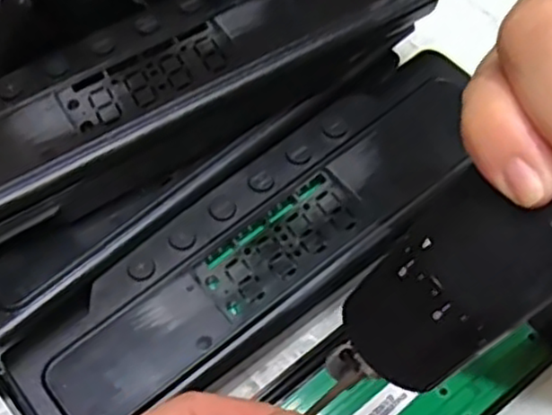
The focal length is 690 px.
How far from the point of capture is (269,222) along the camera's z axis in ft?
0.98

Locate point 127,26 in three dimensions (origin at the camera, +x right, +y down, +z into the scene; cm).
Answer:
(-6.6, -8.0, 30.7)

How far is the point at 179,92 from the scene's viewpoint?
0.936ft

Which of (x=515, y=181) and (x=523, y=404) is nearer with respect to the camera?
(x=515, y=181)

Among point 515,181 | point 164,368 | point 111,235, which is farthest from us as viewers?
point 111,235

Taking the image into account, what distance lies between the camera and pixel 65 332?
272mm

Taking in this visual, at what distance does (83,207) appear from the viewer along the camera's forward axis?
0.29 meters

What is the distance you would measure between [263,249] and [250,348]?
0.04 m

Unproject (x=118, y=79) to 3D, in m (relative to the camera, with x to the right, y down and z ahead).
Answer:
(-0.066, -0.053, 0.289)

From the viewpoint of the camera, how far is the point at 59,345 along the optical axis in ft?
0.88

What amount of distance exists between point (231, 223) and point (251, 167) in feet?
0.09

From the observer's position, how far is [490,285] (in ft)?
0.51

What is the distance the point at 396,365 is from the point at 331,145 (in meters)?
0.16

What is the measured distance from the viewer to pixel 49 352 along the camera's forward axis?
267mm

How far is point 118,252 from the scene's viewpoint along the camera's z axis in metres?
0.29

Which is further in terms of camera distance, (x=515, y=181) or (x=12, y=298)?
(x=12, y=298)

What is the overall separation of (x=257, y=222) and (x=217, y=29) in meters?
0.09

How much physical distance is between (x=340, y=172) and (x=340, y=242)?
0.03 m

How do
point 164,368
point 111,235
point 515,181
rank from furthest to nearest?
point 111,235
point 164,368
point 515,181

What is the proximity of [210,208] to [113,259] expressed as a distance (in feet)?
0.15

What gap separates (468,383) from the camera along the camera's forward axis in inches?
11.14

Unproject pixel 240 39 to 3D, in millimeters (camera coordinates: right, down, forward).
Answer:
(-16, -71, 299)

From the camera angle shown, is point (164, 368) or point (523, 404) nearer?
point (164, 368)
